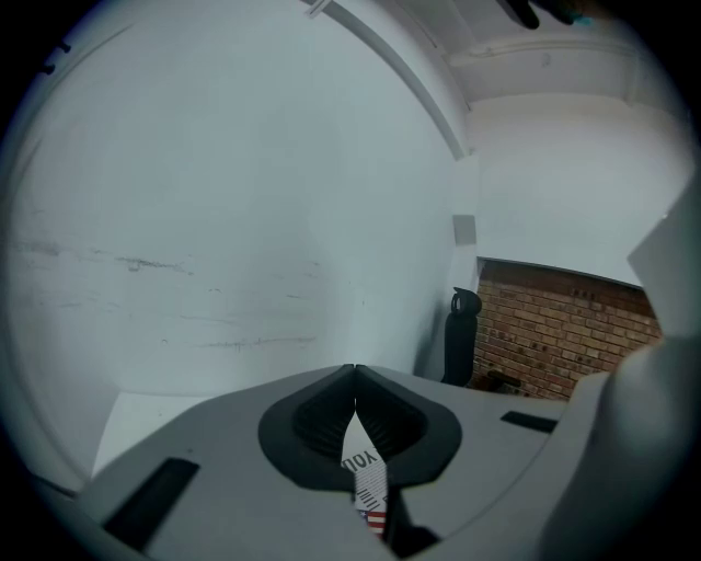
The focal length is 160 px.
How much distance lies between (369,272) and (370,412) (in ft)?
1.514

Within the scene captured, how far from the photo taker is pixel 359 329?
54.2cm

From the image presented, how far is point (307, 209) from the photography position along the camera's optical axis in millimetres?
371

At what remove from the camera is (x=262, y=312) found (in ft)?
1.112

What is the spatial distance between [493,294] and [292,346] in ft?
4.244

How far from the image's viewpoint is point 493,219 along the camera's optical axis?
0.861 meters

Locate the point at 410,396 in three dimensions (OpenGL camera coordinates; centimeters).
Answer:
(2.7, -5.4, -6.7)

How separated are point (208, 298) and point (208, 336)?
0.267 ft

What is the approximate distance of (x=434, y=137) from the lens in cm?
72.8

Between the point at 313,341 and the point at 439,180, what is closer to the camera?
the point at 313,341

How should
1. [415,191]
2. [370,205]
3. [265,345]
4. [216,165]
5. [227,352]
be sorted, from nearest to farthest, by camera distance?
[216,165] → [227,352] → [265,345] → [370,205] → [415,191]

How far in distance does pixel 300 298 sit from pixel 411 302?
1.713 ft

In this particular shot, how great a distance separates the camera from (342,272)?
463 mm

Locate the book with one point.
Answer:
[367, 474]

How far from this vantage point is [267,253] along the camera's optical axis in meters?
0.330

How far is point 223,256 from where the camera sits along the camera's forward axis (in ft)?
0.902

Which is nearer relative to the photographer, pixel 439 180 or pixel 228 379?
pixel 228 379

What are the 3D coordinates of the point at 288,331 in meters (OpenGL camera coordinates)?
(-0.159, -0.123, -0.384)
